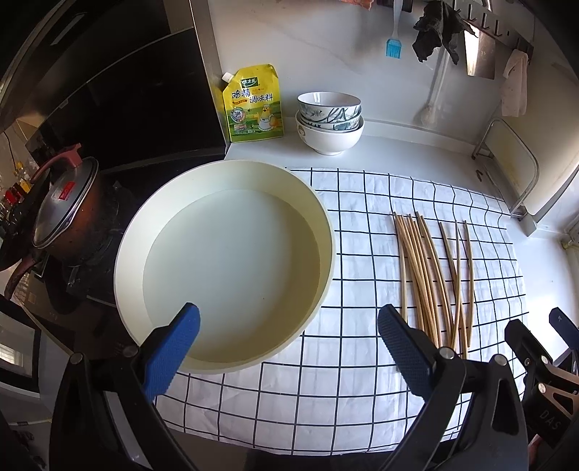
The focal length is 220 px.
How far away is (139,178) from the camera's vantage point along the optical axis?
17.62 inches

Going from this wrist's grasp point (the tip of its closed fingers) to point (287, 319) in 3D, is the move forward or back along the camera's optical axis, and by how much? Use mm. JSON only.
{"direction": "forward", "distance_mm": 116}

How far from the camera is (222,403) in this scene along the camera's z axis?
0.212 m

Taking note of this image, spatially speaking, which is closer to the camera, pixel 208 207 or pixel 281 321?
pixel 281 321

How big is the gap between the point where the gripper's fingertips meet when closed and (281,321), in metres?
0.128

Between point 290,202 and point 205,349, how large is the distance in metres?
0.235

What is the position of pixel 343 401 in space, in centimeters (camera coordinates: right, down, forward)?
(6.6, 19.0, 21.0)

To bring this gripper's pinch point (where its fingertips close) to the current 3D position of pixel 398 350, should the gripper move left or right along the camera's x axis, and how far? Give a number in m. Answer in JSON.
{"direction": "right", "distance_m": 0.050}

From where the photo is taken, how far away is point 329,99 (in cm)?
37.4

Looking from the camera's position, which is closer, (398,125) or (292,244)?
(292,244)

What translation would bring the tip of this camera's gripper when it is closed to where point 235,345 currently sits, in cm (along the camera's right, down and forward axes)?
(-6.2, 8.4, 10.2)

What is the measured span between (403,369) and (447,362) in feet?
0.076

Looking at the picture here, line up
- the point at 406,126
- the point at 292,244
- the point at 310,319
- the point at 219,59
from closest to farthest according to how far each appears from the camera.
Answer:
1. the point at 310,319
2. the point at 292,244
3. the point at 219,59
4. the point at 406,126

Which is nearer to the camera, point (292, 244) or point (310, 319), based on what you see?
point (310, 319)

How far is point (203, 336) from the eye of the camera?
0.781 ft

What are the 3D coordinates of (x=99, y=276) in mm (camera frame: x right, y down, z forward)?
(-345, 61, 290)

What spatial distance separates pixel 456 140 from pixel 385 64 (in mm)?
283

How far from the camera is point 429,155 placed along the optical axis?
43.2cm

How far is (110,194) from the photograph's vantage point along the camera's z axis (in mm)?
287

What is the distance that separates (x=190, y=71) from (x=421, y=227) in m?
0.497

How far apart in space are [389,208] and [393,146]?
0.208m

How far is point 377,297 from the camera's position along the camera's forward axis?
275 mm

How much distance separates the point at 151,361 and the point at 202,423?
0.237 meters

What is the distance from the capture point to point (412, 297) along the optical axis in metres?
0.273

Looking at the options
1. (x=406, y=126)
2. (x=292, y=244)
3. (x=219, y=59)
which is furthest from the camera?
(x=406, y=126)

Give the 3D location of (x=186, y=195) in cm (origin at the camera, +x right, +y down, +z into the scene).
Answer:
(-16.7, -7.8, 33.0)

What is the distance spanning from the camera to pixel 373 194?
1.180 feet
